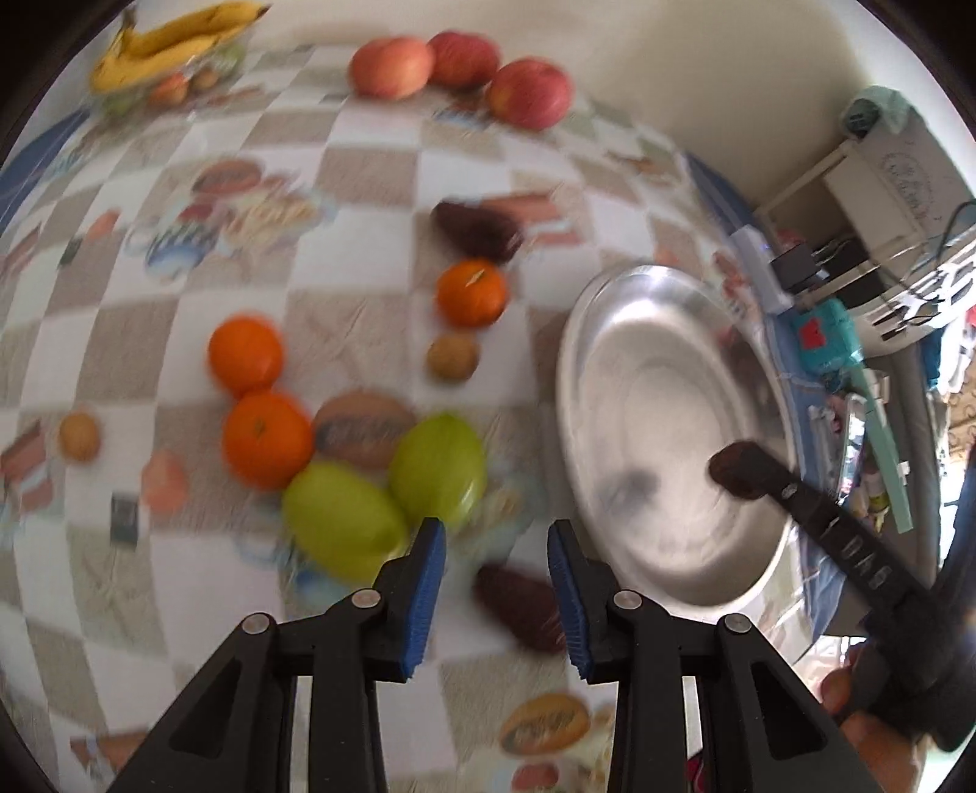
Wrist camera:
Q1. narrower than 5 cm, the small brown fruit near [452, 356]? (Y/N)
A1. Y

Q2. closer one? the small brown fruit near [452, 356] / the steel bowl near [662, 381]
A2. That's the small brown fruit.

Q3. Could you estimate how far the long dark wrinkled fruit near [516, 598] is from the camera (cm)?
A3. Its depth is about 14.8 cm.

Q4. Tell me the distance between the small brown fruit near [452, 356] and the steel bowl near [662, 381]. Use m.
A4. I'd say 0.152 m.

